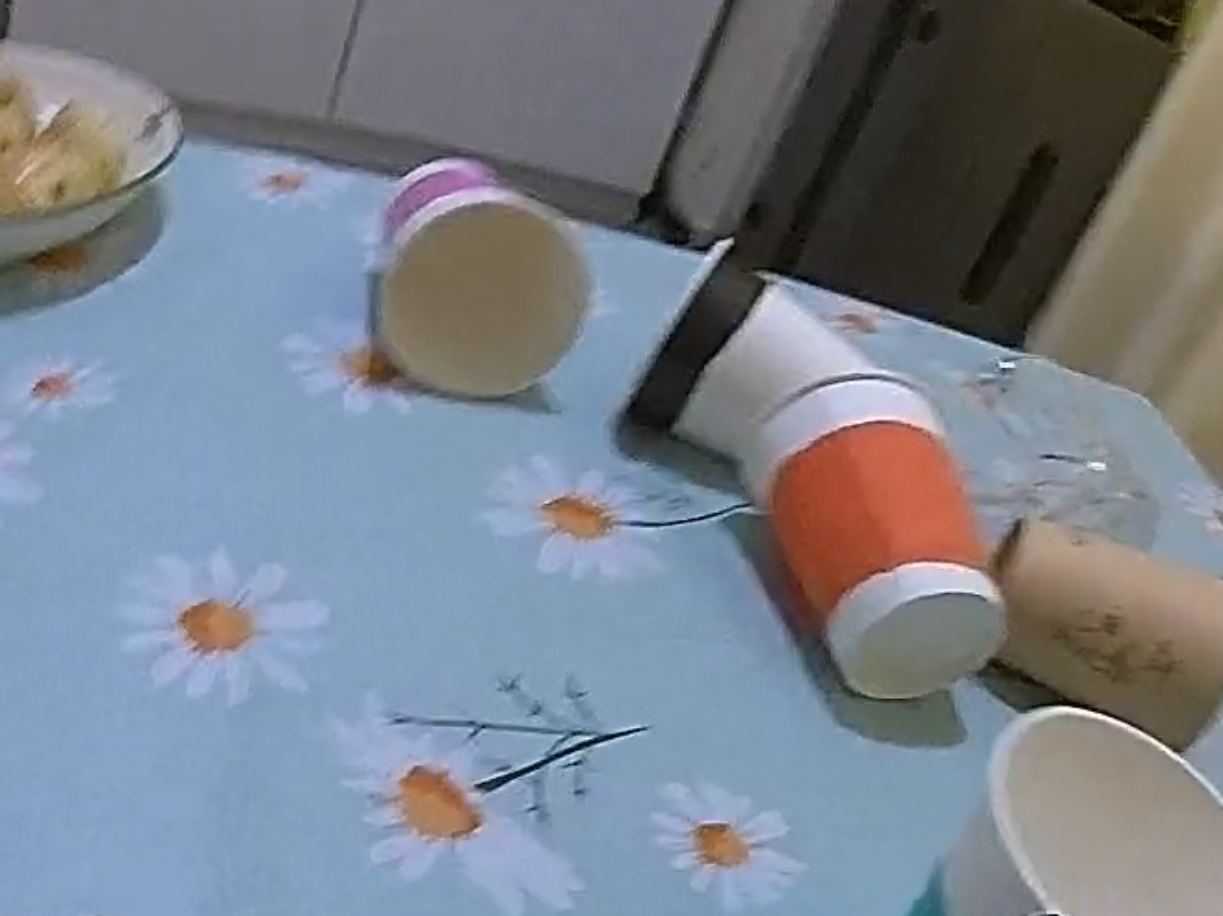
Reading the picture like a line of English text, which of the orange-banded cup near (854, 478) or the brown paper cup near (1144, 636) would you reach last?
Answer: The brown paper cup.
If a laser pointer held at the orange-banded cup near (854, 478) put its dot on the pink-based cup near (482, 275), in which direction across the image was it shining, left or right?
Answer: Left.
If a tool must reach the brown paper cup near (1144, 636) from the side facing the pink-based cup near (482, 275), is that right or left, from the camera's view?
Answer: Left.
